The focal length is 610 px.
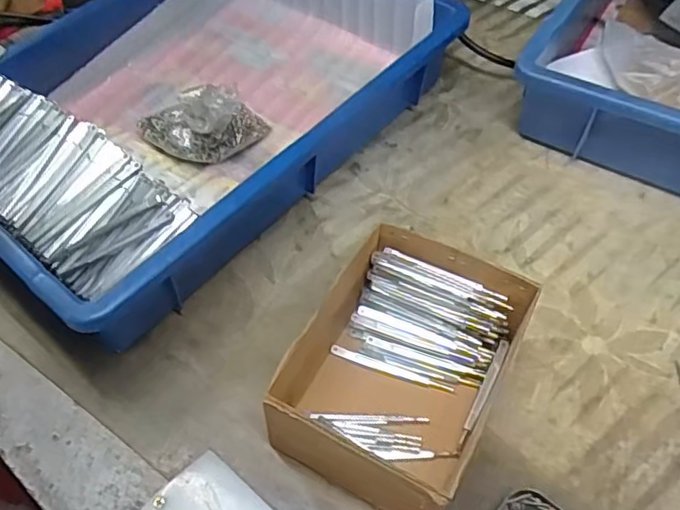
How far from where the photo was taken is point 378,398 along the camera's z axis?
1.316 feet

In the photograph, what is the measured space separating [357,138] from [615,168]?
0.695 feet

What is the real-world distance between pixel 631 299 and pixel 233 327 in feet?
0.944

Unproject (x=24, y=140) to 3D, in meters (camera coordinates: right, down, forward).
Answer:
(-0.227, -0.082, 0.418)

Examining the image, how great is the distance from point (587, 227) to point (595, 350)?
10.9 cm

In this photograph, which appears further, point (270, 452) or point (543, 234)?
point (543, 234)

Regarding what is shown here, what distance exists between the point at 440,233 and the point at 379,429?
17.5cm

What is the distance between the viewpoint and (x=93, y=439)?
0.375 m

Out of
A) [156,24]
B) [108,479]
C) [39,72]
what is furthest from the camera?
[156,24]

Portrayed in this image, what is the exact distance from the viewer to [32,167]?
412 millimetres

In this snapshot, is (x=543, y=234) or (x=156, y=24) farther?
(x=156, y=24)

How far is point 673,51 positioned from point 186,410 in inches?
18.27

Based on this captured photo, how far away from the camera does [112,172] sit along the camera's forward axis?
39.9cm

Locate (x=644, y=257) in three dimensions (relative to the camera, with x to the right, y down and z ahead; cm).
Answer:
(22.6, 0.2, 47.9)

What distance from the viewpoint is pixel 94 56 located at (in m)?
0.541

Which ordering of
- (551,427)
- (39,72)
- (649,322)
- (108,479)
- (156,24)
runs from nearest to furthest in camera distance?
(108,479) → (551,427) → (649,322) → (39,72) → (156,24)

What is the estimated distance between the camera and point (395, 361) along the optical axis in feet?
1.354

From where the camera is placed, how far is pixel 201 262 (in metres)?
0.411

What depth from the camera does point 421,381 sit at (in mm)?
409

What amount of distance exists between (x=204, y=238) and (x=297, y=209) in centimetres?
12.2

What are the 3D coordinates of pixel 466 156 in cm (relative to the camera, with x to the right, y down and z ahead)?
(10.8, -8.5, 53.8)

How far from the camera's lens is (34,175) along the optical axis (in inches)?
16.07

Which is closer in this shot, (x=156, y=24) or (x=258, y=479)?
(x=258, y=479)
